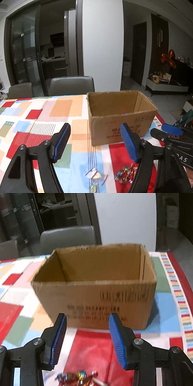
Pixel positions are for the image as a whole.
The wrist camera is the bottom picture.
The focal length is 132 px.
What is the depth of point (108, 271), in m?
0.358
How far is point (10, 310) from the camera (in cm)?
40.9
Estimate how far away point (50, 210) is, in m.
3.081
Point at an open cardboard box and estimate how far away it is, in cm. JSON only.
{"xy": [96, 296], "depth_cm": 22.3}
